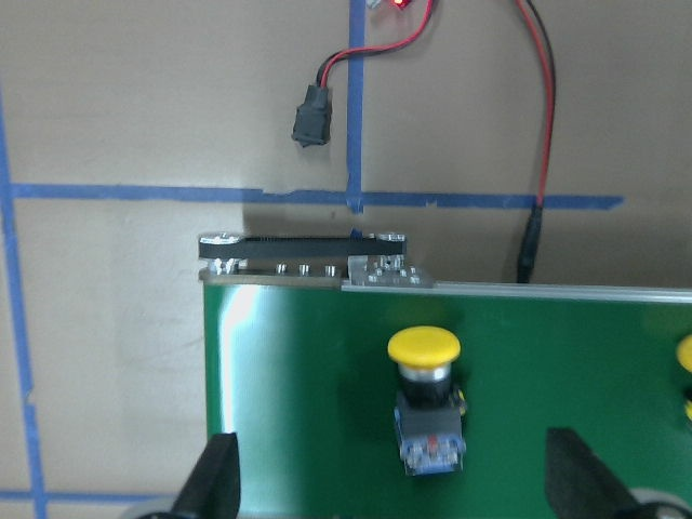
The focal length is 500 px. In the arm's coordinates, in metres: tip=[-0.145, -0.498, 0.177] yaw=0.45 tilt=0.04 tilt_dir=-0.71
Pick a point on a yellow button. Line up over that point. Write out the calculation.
Yellow button: pixel (418, 346)
Going straight down, the gripper lands at: (369, 329)
Offset right in the image ≈ 0.026 m
Offset up in the image ≈ -0.007 m
Image right, in the arm's axes = (cos(yaw), sin(yaw)) = (cos(0.45), sin(0.45)) = (0.900, 0.435)
Image up, in the arm's axes = (-sin(yaw), cos(yaw)) = (-0.435, 0.900)
Move = offset right * image right + offset up * image up = 0.026 * (0.900, 0.435) + (-0.007) * (-0.435, 0.900) = (0.026, 0.005) m
New position = tip + move = (-0.145, -0.498) + (0.026, 0.005) = (-0.119, -0.493) m
Length of the move = sqrt(0.026^2 + 0.005^2) = 0.026 m
Already lined up (within 0.02 m)? 0.026 >= 0.02, so no
